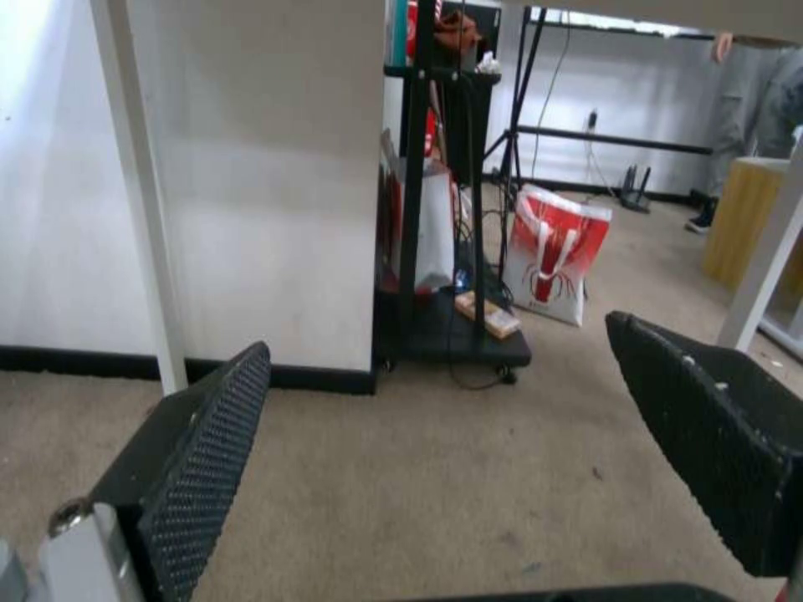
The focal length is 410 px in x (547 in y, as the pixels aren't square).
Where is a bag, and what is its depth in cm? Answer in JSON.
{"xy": [559, 232], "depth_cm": 129.2}
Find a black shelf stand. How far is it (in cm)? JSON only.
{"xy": [416, 327], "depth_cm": 109.9}
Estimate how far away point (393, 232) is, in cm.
116.1
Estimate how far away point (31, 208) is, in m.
0.816
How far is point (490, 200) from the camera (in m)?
2.480
